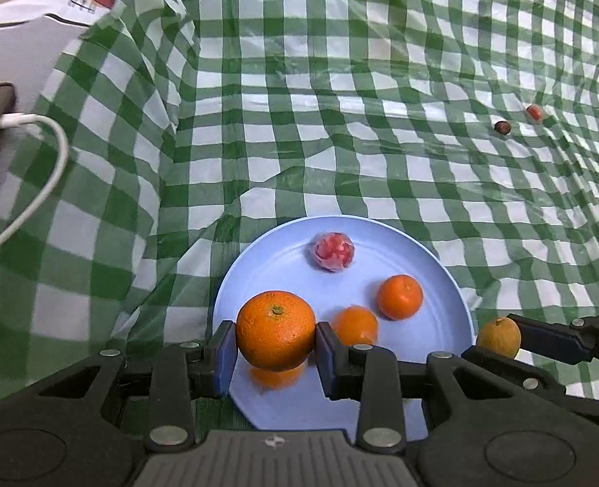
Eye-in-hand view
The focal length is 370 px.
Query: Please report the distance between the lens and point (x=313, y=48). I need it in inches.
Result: 18.3 in.
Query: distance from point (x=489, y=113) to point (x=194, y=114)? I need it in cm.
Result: 43.3 cm.
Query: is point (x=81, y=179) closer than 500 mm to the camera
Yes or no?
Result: Yes.
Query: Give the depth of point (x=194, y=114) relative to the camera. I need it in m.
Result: 0.408 m.
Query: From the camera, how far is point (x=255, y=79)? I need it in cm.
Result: 45.9 cm.
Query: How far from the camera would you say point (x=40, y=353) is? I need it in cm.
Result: 14.3 cm.
